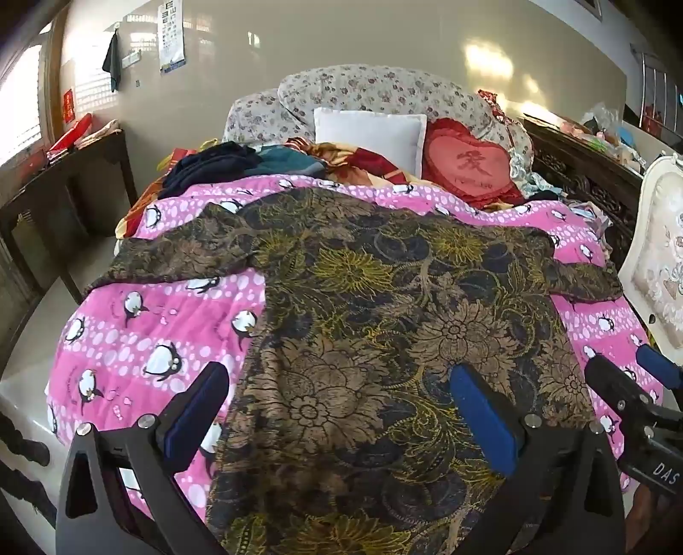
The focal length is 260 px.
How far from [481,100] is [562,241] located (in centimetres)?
75.1

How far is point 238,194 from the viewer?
525 mm

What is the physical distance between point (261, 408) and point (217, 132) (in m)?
1.491

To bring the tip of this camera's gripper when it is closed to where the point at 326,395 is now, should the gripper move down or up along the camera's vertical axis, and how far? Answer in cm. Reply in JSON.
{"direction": "down", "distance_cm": 6.7}

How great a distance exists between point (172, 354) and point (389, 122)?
3.042 ft

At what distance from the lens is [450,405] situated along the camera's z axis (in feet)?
0.766

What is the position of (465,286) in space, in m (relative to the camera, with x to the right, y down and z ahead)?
(0.177, -0.001, 0.342)

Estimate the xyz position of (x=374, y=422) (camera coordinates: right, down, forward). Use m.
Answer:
(0.033, 0.129, 0.224)

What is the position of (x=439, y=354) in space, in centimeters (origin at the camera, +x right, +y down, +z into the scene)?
(11.5, 7.7, 28.0)

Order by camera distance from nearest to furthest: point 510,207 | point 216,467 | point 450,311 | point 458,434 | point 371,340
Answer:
point 216,467 < point 458,434 < point 371,340 < point 450,311 < point 510,207

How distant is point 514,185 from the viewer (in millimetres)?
739

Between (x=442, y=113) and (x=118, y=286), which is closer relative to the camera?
(x=118, y=286)

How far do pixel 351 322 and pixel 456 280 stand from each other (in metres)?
0.166

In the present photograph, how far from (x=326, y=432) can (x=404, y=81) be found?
3.656ft

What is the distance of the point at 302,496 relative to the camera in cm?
16.6

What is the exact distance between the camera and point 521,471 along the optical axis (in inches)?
1.72

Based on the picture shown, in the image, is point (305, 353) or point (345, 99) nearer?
point (305, 353)

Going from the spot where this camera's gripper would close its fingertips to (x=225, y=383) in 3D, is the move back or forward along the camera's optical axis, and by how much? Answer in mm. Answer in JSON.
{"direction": "back", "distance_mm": 28}

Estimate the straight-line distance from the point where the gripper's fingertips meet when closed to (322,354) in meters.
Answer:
0.136

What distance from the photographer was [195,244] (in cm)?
37.7

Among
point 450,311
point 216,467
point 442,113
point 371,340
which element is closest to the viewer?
point 216,467

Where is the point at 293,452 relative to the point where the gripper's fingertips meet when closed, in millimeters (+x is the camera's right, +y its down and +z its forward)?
(-39, 105, 58)

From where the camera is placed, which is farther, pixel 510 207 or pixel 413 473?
pixel 510 207

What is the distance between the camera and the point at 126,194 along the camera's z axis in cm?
134.3

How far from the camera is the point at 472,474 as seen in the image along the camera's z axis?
17.7 cm

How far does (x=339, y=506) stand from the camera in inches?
6.45

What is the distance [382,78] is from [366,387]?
41.54 inches
